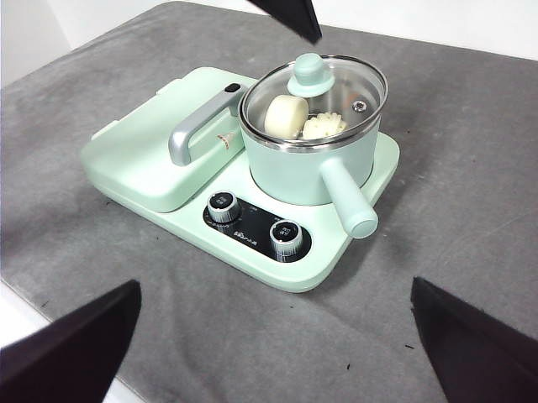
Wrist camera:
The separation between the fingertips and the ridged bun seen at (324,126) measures 31.9 cm.
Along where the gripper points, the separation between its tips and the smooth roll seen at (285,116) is 33.8 cm.
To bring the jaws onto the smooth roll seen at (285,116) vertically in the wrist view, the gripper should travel 0.5 cm up.
